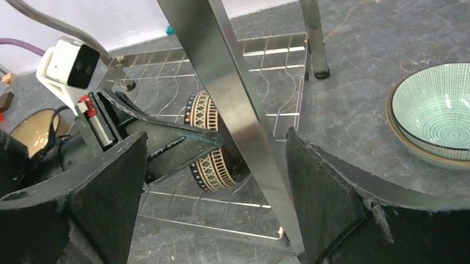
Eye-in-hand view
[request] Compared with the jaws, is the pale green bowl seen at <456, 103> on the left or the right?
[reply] right
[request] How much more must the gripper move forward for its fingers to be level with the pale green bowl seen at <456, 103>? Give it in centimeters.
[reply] 12.3
